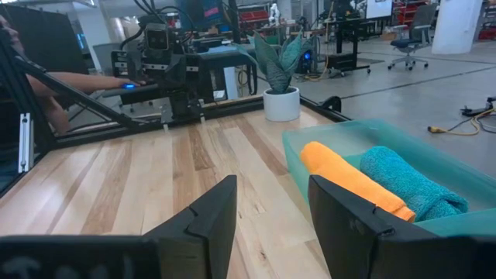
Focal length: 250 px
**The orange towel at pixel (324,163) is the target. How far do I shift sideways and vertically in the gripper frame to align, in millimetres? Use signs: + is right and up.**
[106, -114]

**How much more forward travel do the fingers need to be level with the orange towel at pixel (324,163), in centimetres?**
25.8

